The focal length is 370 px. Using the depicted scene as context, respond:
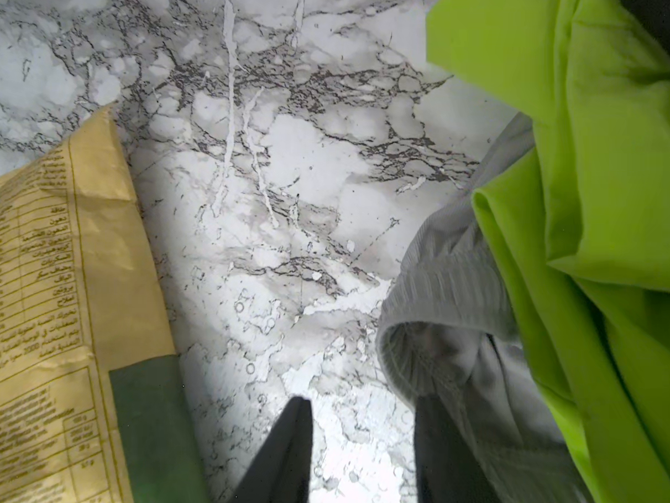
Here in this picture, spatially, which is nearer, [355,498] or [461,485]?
[461,485]

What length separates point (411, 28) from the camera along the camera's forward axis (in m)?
0.186

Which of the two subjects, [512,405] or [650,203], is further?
[512,405]

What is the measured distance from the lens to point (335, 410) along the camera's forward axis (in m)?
0.192

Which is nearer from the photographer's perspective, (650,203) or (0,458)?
(650,203)

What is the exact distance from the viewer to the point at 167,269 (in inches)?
9.06

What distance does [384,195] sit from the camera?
0.188 metres

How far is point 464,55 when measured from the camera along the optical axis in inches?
5.65

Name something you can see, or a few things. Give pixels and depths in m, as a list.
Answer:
- lime green cloth (623, 232): 0.080 m

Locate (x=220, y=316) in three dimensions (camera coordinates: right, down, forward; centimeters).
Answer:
(-6.2, 3.3, 21.7)

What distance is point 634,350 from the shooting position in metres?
0.093

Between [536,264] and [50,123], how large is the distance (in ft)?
1.047

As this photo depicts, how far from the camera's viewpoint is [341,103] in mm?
198

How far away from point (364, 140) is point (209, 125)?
0.324ft

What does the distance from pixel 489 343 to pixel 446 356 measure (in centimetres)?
2.0

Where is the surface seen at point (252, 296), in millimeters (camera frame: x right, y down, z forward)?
(-44, 22, 211)

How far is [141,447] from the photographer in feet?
0.582

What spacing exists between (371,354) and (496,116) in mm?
125
